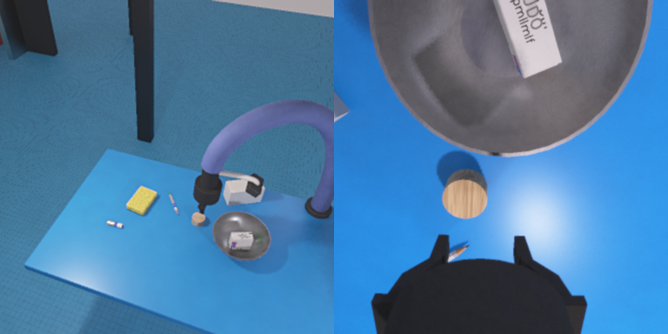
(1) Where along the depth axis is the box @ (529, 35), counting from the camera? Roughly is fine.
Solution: I'd say 7in.
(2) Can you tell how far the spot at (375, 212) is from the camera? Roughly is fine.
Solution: The depth is 12in.
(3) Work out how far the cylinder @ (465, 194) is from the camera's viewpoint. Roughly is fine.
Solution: Roughly 10in from the viewpoint.
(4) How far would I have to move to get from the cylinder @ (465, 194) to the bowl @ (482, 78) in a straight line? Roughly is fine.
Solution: Roughly 4in.
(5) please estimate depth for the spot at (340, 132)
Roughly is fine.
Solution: That's 10in.
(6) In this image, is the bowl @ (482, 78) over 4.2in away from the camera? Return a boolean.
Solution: true
